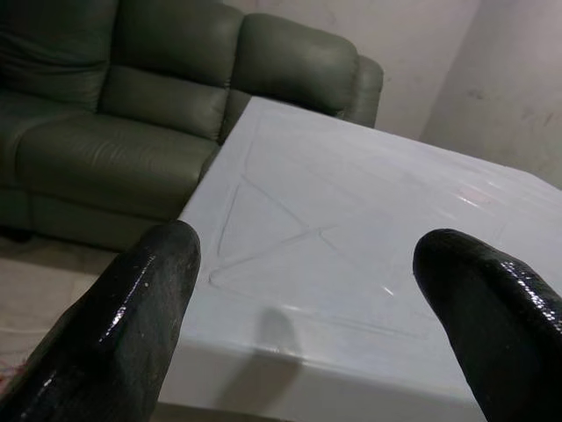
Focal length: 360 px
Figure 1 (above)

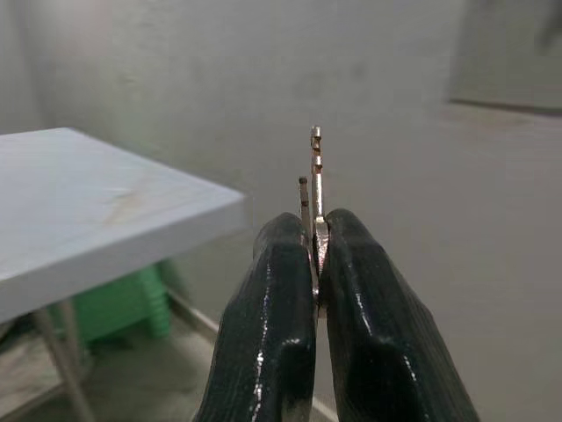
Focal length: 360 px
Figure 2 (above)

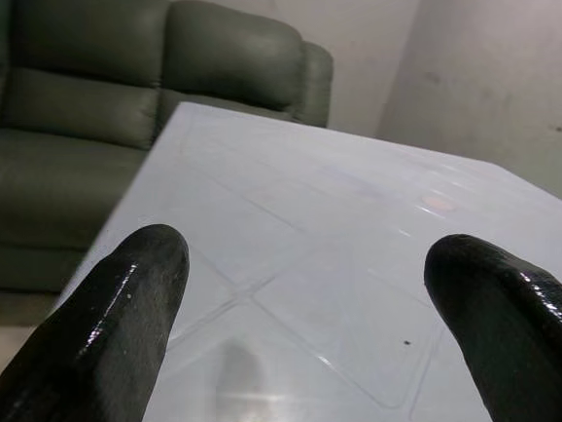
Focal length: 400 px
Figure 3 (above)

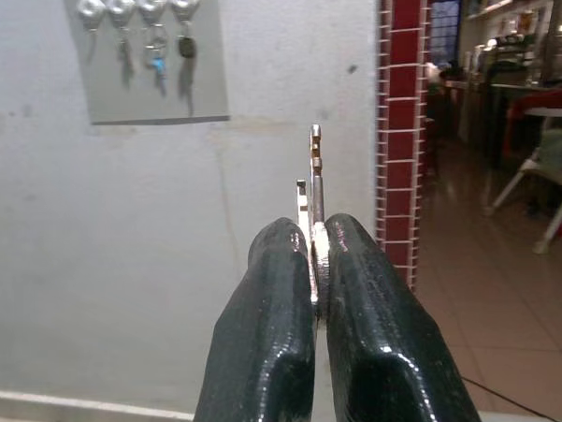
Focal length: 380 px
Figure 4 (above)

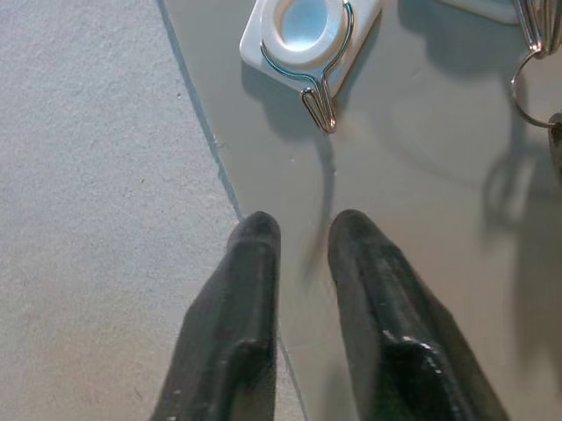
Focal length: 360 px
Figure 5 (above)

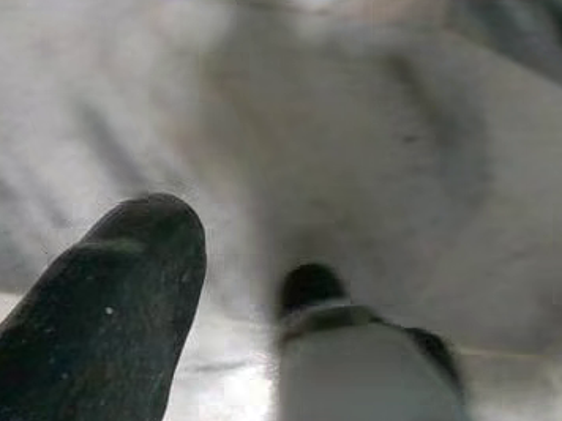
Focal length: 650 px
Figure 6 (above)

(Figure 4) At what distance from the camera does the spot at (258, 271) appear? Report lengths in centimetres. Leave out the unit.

7

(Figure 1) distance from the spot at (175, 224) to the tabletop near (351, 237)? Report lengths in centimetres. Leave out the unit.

22

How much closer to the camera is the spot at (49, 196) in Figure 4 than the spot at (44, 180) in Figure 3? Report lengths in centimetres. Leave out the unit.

14

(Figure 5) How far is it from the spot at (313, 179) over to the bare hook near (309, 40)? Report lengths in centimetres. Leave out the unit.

5

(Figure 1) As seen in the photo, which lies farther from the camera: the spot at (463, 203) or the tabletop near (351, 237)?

spot at (463, 203)

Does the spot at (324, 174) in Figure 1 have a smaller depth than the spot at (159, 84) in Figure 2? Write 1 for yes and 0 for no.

1

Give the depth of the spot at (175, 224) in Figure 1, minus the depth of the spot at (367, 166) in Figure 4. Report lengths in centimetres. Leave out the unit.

-58

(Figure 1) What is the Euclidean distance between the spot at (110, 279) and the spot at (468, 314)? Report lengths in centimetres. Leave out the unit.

8

